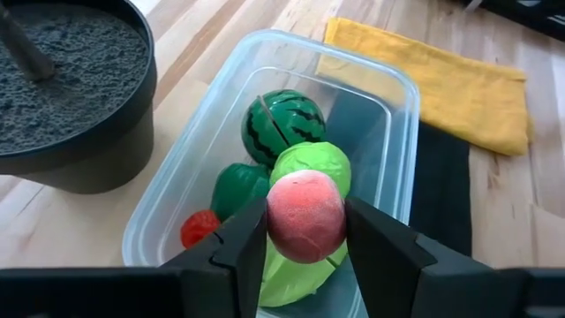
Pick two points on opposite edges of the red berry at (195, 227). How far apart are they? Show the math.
True size ≈ 2.4 cm
Edges: (180, 238), (215, 214)
Apparent size = √((215 - 180)² + (238 - 214)²) = 42 px
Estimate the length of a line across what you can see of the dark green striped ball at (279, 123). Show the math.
True size ≈ 5.9 cm
Edges: (243, 143), (316, 105)
Apparent size = √((316 - 243)² + (143 - 105)²) = 82 px
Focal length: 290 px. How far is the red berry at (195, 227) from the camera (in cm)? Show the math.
Depth = focal length × true size / apparent size = 290 × 2.4 / 42 = 16.6 cm
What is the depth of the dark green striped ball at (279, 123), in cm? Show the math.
Depth = focal length × true size / apparent size = 290 × 5.9 / 82 = 20.9 cm
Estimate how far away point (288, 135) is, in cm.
19.0
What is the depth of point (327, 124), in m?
0.253
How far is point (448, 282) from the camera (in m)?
0.051
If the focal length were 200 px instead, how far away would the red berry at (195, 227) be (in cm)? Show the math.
Depth = focal length × true size / apparent size = 200 × 2.4 / 42 = 11.4 cm
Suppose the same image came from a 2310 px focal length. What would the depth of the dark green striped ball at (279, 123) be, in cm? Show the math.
Depth = focal length × true size / apparent size = 2310 × 5.9 / 82 = 166.2 cm
